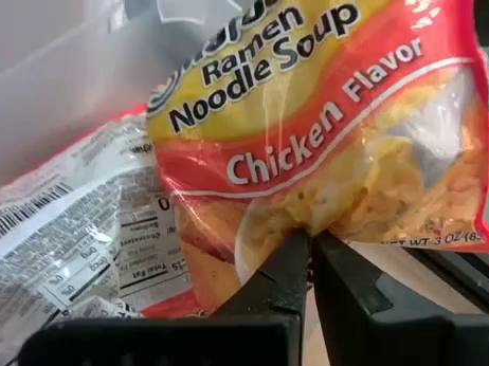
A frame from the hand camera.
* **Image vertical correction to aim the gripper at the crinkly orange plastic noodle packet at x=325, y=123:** Up
